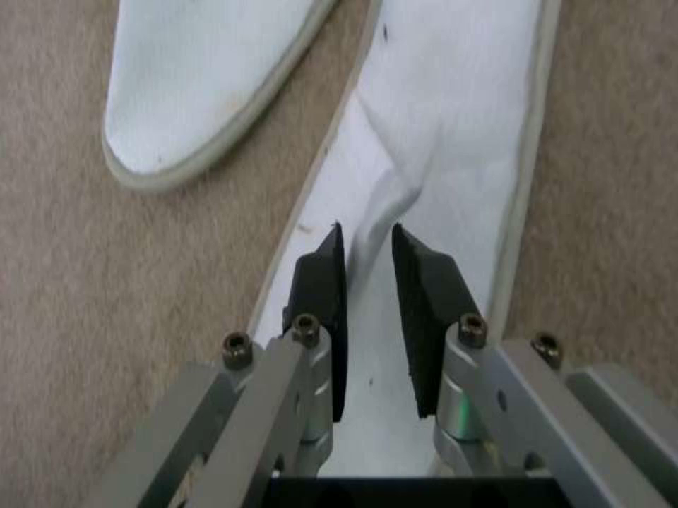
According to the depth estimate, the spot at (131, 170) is 0.19 m from the camera.
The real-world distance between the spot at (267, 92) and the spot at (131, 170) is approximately 0.08 m.
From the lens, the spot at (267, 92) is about 0.18 m away.
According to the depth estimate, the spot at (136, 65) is 0.18 m from the camera.
